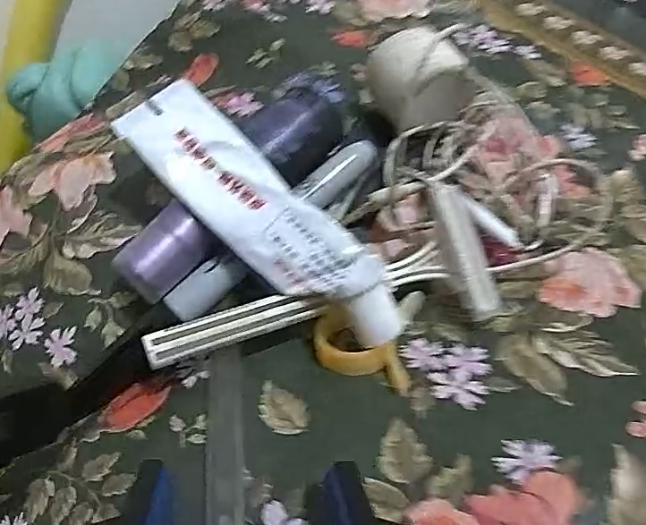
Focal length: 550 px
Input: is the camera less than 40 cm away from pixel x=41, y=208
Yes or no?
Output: Yes
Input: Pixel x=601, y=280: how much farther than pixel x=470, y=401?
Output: 2.8 cm
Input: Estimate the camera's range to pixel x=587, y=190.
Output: 20.5 cm
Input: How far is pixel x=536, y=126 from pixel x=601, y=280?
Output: 8.6 cm
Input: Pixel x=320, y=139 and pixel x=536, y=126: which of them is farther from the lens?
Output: Pixel x=536, y=126
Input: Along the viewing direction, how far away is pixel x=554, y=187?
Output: 20.5 cm
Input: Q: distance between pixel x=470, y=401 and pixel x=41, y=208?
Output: 16.4 cm
